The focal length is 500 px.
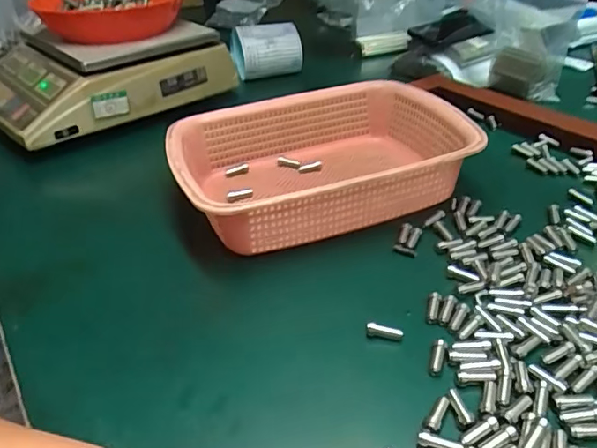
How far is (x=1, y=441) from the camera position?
0.249 m

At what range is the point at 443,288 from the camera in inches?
16.64

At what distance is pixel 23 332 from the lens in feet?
1.370

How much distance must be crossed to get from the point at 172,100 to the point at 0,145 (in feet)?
0.872

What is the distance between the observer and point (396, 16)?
956mm

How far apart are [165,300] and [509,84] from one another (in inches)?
24.21

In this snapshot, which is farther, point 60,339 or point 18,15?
point 18,15

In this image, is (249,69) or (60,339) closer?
(60,339)

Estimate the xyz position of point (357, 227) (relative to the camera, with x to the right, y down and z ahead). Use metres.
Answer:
(0.057, 0.003, 0.483)

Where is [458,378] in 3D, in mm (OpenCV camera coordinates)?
(110, 106, 340)

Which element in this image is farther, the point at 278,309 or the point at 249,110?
the point at 249,110

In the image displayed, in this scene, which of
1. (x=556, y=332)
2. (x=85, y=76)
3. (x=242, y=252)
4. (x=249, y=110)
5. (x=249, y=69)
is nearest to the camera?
(x=556, y=332)

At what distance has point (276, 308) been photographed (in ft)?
1.383

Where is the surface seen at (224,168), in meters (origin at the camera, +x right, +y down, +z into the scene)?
(-0.089, -0.066, 0.603)

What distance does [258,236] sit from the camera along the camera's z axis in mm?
450

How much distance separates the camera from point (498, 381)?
0.335 metres

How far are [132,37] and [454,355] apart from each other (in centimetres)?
63.3

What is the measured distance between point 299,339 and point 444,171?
0.211 metres

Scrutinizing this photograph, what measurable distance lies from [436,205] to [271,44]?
49.2 centimetres

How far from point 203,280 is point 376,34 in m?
0.707

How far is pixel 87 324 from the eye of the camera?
16.75 inches

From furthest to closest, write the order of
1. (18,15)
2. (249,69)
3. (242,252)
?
1. (18,15)
2. (249,69)
3. (242,252)

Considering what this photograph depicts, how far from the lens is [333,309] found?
16.32 inches
